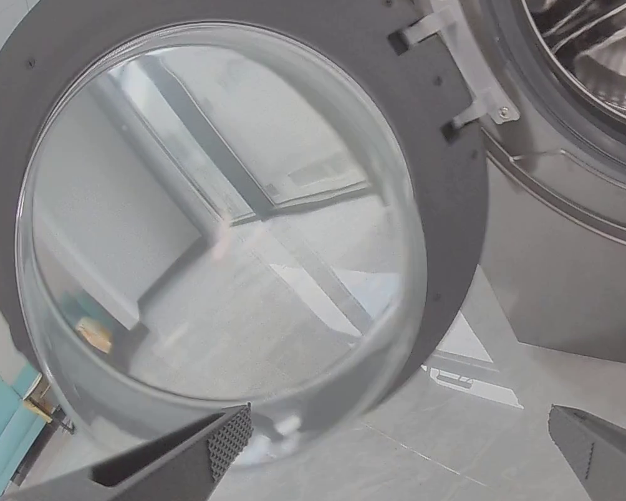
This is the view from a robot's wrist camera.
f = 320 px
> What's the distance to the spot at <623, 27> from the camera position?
10.2 inches
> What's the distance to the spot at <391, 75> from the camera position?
8.4 inches
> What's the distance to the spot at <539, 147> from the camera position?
9.2 inches
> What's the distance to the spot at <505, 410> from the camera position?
16.5 inches
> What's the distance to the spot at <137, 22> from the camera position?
7.6 inches
